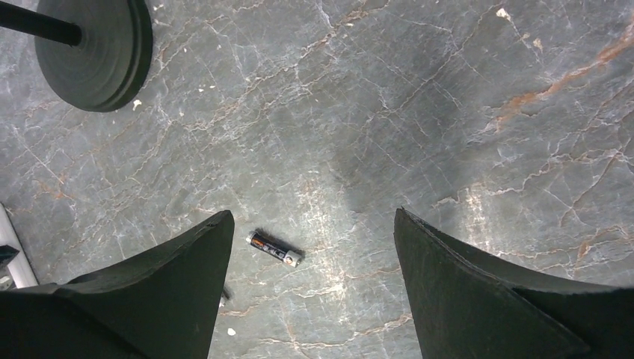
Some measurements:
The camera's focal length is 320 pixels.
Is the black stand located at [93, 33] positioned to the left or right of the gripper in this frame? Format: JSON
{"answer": "left"}
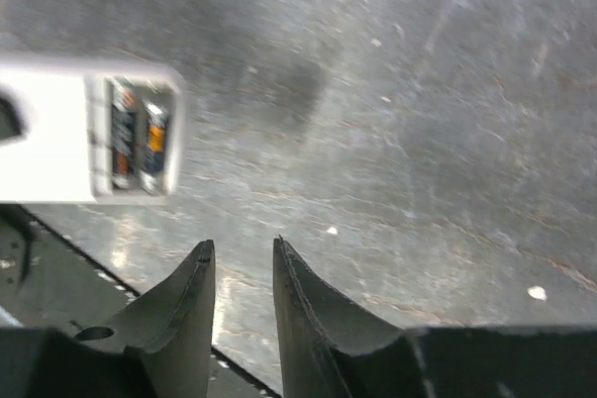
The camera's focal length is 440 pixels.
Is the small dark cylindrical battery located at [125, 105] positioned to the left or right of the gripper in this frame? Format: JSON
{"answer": "left"}
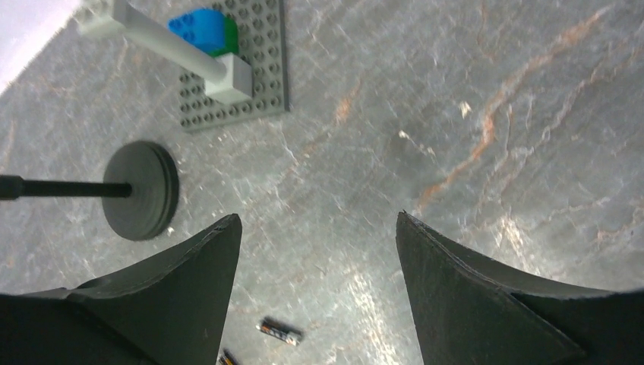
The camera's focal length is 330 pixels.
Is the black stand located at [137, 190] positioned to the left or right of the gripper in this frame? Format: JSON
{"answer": "left"}
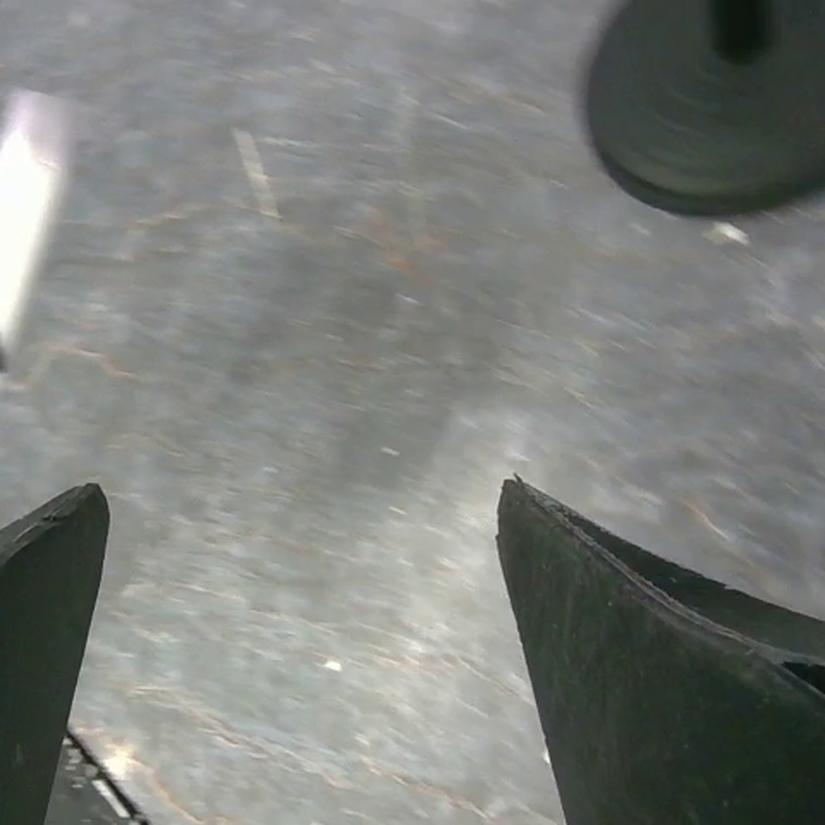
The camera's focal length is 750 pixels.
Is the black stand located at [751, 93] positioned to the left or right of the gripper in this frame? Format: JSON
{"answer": "right"}
